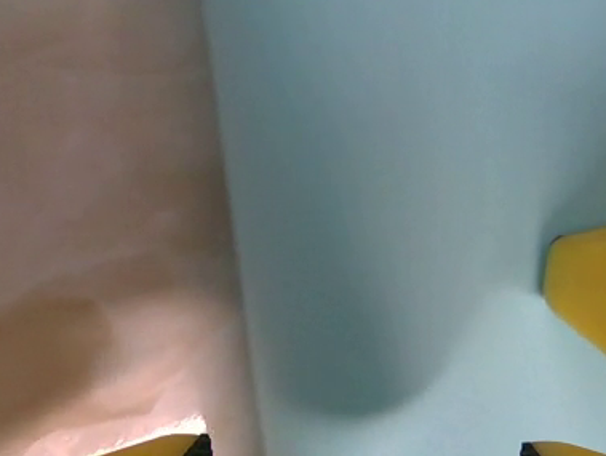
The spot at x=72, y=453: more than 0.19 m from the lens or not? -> no
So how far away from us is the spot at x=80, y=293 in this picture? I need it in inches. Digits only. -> 4.2
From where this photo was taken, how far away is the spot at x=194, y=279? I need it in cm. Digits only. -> 11.6
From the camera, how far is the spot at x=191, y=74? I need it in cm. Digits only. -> 11.0
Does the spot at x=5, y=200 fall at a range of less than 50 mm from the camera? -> no
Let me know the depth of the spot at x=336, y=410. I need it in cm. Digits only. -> 11.7
